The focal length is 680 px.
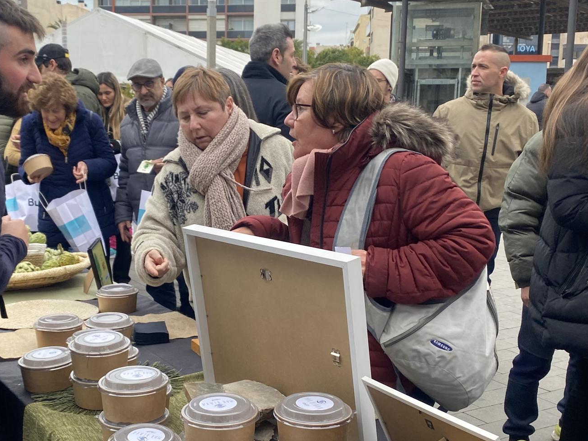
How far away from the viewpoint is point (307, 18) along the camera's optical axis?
28.7 meters

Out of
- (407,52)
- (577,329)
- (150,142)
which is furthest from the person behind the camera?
(407,52)

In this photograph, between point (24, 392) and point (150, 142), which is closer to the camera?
point (24, 392)

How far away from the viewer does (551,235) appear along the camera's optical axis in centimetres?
245

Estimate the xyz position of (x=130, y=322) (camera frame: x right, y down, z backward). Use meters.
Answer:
(-0.53, 0.33, -2.14)

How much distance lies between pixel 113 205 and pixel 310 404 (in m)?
4.05

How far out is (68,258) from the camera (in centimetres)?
350

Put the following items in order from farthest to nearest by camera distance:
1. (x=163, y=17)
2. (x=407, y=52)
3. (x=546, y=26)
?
(x=163, y=17)
(x=546, y=26)
(x=407, y=52)

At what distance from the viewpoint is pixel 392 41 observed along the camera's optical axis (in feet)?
50.7

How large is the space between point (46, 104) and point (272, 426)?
340 cm

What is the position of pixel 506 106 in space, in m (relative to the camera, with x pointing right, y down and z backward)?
(1.36, -0.73, -4.52)

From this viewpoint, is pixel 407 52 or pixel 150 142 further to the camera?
pixel 407 52

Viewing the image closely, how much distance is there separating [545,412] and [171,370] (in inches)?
104

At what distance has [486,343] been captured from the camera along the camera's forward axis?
1.80m

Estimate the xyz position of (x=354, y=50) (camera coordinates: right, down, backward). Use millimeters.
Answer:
(4650, -13239, -54534)

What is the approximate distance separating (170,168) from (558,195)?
1.45 m

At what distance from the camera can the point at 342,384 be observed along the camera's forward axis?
4.63ft

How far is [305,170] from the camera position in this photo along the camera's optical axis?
1920 millimetres

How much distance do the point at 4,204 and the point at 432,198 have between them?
1098 mm

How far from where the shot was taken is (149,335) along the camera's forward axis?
240 cm

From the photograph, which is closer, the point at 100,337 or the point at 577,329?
the point at 100,337

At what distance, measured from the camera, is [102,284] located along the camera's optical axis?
285cm

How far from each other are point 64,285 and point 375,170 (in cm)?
211
